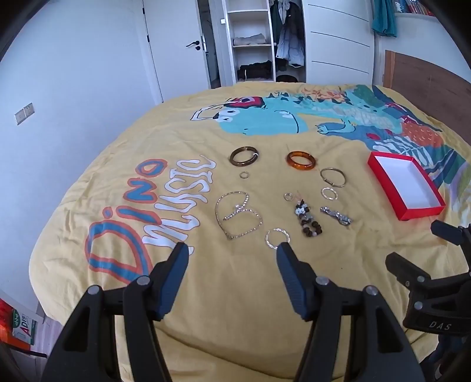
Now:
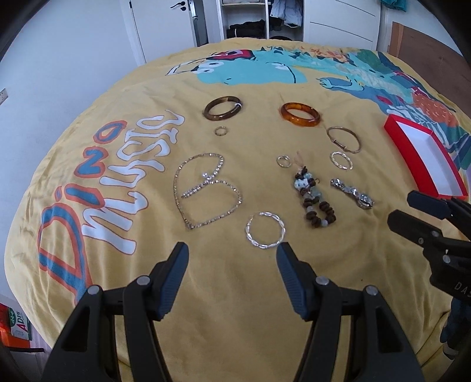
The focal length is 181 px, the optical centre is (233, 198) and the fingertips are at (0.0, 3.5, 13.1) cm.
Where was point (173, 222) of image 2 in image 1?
[218, 235]
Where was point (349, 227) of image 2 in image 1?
[332, 236]
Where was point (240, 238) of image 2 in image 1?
[262, 244]
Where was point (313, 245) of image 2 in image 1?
[307, 247]
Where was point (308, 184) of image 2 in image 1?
[304, 211]
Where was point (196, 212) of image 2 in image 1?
[233, 229]
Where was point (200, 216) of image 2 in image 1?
[236, 231]
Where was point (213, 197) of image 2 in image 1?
[244, 220]
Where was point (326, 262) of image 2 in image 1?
[315, 258]
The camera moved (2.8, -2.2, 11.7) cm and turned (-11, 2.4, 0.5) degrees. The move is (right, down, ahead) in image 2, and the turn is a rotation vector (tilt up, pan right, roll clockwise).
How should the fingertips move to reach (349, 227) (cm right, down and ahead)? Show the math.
Same point in image 1: (332, 236)
Lens distortion: too large to triangulate
Depth by eye ≈ 17.0 cm
Right of the camera ≈ 13.0 cm
Down from the camera ≈ 3.3 cm
Offset = (right, down, depth) − fingertips = (13.0, 3.3, 17.0) − (0.0, 3.5, 13.1) = (13.0, -0.2, 3.9) cm
Between the fingers? no
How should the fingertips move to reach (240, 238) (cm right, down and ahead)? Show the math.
Same point in image 1: (262, 244)
Lens distortion: small
With the camera's turn undone = (262, 244) rotated by (11, -2.4, -0.5) degrees = (254, 208)
Parallax in y = 208 − 238 = -30 px
Pixels from centre = 208 − 198 = 10 px
Depth = (focal length × move down − pixels from centre × move ahead) ÷ parallax = (181 × (-2.2) − 10 × 11.7) ÷ (-30) = (-398.2 − 117) ÷ (-30) = -515.2 ÷ (-30) = 17.2 cm
Right of the camera = (x − centre x) × depth ÷ focal length = (240 − 233) × 17.2 ÷ 181 = 0.7 cm
Down from the camera = (y − centre y) × depth ÷ focal length = (238 − 198) × 17.2 ÷ 181 = 3.8 cm
Offset = (right, down, depth) − fingertips = (0.7, 3.8, 17.2) − (0.0, 3.5, 13.1) = (0.7, 0.3, 4.1) cm
Between the fingers? no
